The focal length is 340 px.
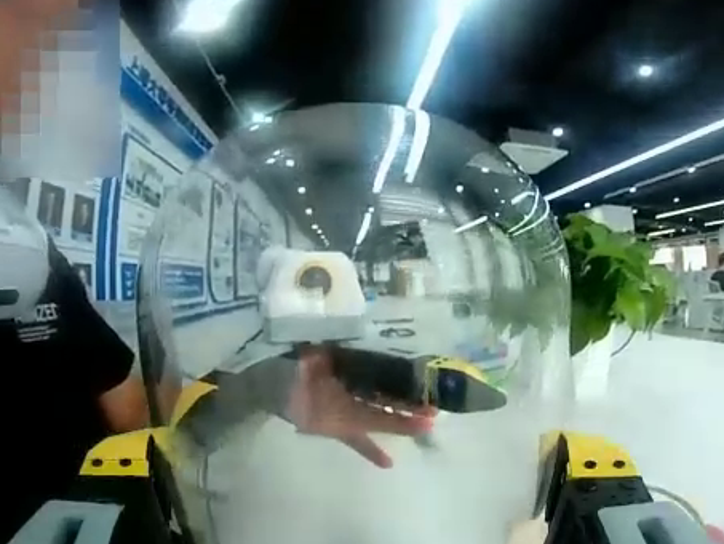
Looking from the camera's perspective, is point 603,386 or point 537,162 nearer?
point 603,386

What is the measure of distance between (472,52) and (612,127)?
1.92m

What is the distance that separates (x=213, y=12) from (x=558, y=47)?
2.58 m

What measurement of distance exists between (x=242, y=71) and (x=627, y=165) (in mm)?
4657

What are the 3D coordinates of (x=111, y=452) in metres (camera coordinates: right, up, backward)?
(-0.075, -0.054, -0.070)

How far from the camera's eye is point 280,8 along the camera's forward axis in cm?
185.0

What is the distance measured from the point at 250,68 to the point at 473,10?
192.0 centimetres

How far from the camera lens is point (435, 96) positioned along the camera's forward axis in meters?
3.00

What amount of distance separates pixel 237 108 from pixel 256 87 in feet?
1.42

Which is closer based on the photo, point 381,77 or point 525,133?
point 381,77

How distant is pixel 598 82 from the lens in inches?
86.13

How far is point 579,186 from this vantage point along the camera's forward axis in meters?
4.18

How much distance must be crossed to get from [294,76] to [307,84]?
162 millimetres

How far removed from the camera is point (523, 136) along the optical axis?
3278 millimetres

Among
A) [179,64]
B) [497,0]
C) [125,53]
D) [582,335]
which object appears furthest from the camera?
[179,64]

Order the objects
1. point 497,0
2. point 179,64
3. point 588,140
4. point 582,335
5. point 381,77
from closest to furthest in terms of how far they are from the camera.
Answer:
point 582,335 < point 497,0 < point 179,64 < point 381,77 < point 588,140

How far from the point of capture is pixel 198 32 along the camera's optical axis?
1.90 m

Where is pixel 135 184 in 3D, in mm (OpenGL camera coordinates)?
(-1402, 542, -1713)

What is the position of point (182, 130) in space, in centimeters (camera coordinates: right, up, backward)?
(-146.0, 115.8, -232.6)

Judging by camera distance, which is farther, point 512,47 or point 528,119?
point 528,119

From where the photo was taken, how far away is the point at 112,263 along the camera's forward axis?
1502 mm

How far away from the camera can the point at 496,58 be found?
2.30m

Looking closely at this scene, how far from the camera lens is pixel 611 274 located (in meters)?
0.40
